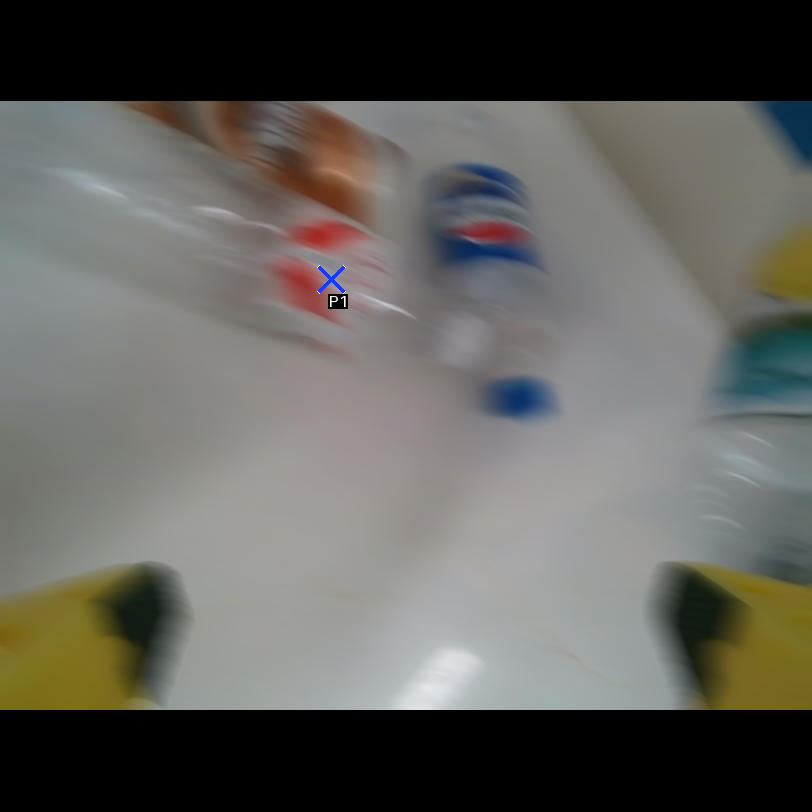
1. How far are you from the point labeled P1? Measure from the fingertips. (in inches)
Roughly 6.5 inches.
